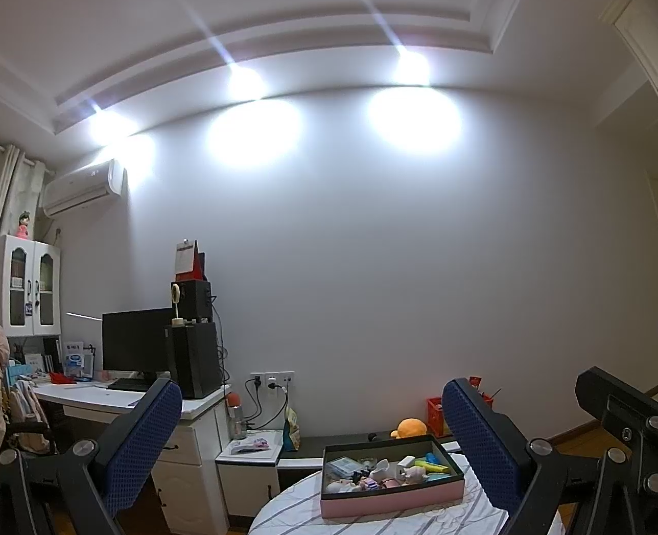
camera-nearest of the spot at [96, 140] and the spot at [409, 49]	The spot at [409, 49].
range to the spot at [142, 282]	1.77 m.
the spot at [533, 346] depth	1.64 m.
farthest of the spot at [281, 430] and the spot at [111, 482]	The spot at [281, 430].
